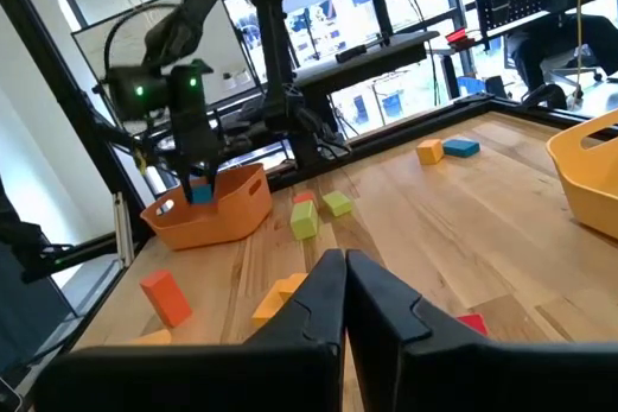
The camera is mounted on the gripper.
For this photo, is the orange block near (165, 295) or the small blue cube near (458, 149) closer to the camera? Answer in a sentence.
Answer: Looking at the orange block near (165, 295) and the small blue cube near (458, 149), what sits nearer the lens is the orange block.
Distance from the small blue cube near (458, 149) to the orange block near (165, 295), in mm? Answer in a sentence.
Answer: The direct distance between the orange block near (165, 295) and the small blue cube near (458, 149) works out to 466 mm.
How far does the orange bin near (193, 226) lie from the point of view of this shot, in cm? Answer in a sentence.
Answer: The depth of the orange bin near (193, 226) is 61.0 cm.
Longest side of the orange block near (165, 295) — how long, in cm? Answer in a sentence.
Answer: Based on the photo, the length of the orange block near (165, 295) is estimated at 6.5 cm.
